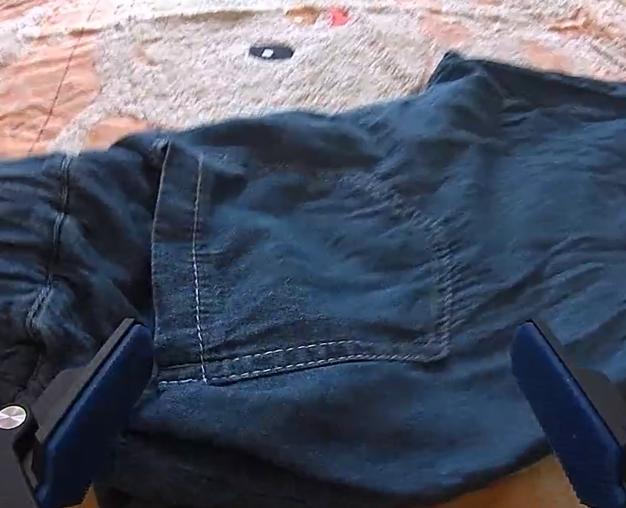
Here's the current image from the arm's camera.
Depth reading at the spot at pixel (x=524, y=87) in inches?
about 10.3 inches

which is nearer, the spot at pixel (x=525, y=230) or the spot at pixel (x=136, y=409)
the spot at pixel (x=136, y=409)

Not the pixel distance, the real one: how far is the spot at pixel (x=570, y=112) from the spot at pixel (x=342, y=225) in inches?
about 7.8 inches

